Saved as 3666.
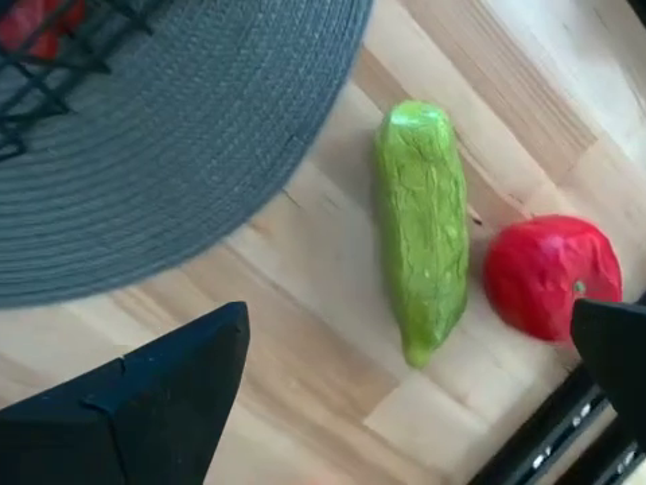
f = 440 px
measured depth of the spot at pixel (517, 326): 215 millimetres.
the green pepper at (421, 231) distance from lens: 204 millimetres.
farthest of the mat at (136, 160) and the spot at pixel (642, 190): The spot at pixel (642, 190).
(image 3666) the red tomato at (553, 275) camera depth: 194 millimetres.
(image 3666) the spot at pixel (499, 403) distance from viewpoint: 281 millimetres.
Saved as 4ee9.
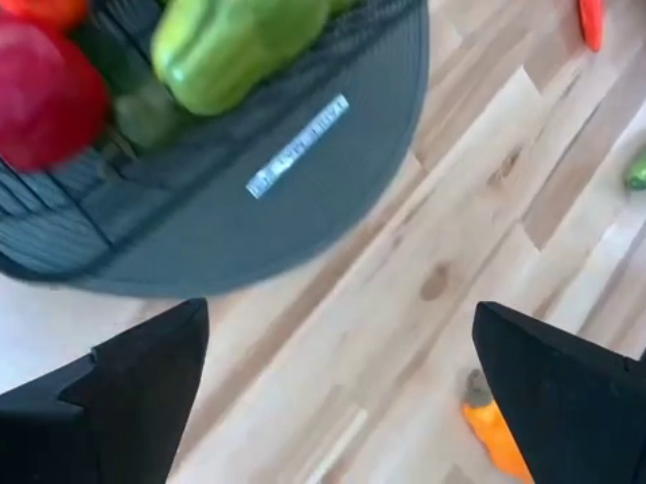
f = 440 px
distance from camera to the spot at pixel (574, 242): 415 millimetres.
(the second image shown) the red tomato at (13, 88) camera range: 177 millimetres.
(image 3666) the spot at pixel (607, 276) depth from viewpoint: 199 millimetres.
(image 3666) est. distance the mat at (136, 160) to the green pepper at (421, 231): 140 millimetres.
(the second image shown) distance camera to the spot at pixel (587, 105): 422 millimetres.
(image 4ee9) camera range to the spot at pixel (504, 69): 377 millimetres.
